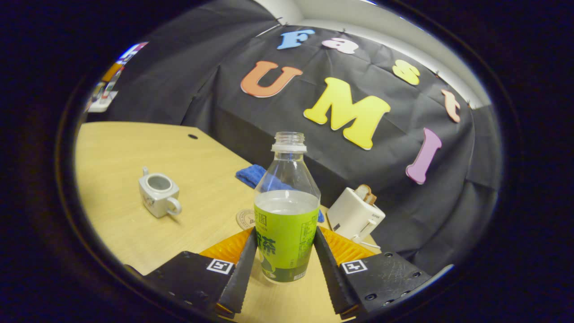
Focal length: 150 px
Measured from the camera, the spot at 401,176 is 52.3 cm away.
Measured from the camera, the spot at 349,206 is 44.6 cm away.
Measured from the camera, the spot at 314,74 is 65.8 cm away.
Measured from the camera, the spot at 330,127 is 63.2 cm away.
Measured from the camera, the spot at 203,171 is 43.2 cm away.
